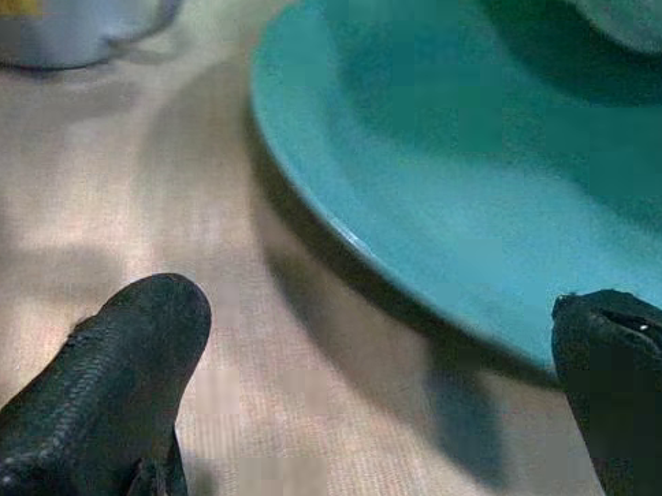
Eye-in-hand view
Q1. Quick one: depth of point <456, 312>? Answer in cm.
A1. 12.4

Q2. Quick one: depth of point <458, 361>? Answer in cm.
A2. 14.8

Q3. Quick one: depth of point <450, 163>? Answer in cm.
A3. 20.2

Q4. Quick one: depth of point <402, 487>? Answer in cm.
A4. 12.4

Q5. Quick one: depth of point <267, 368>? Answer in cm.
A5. 14.0

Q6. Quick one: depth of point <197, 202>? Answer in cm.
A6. 17.9

